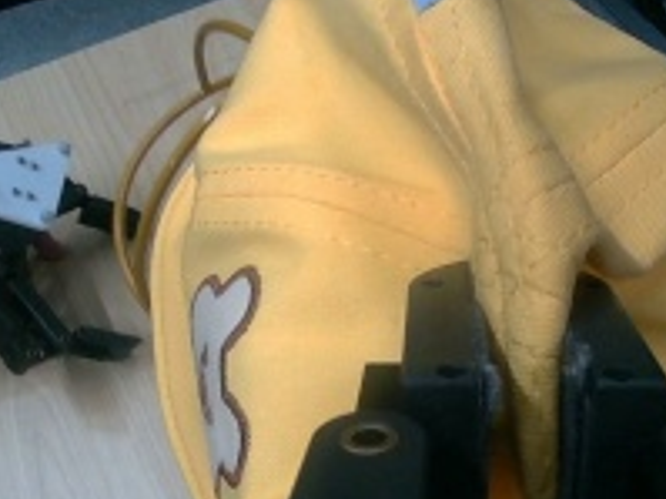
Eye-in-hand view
the point at (543, 437) vs the point at (169, 155), which is further away
1) the point at (543, 437)
2) the point at (169, 155)
2
Which is at a greater distance from the camera, the point at (128, 236) or the point at (155, 95)?
1) the point at (155, 95)
2) the point at (128, 236)
1
hey which is further back, the point at (373, 296) or the point at (577, 246)
1) the point at (577, 246)
2) the point at (373, 296)
2
Estimate the real-world distance between the point at (128, 236) and the point at (577, 246).
1) 468 mm
2) 662 mm
1
what depth is the point at (229, 406) at
1) 72 mm
2) 39 mm
3) 131 mm
3
